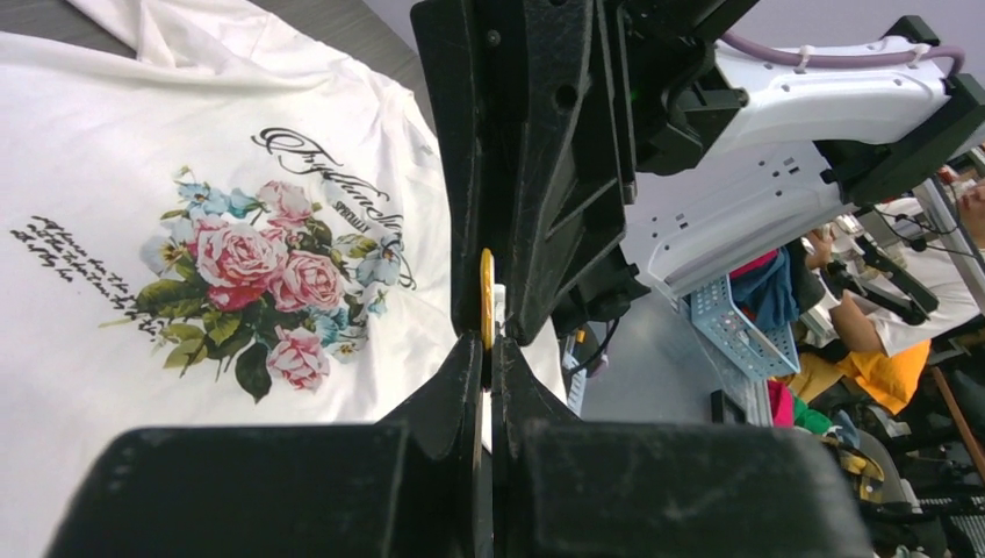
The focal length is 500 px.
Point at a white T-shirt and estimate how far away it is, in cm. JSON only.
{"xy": [932, 267], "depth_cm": 134.3}
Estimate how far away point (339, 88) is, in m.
0.59
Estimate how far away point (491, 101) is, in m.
0.18
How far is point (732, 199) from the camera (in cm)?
48.2
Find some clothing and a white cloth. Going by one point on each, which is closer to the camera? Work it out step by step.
Clothing: at (764, 287), depth ≈ 97.1 cm
White cloth: at (227, 200), depth ≈ 43.1 cm
Compare the depths: 43.1 < 97.1
Closer to the camera: white cloth
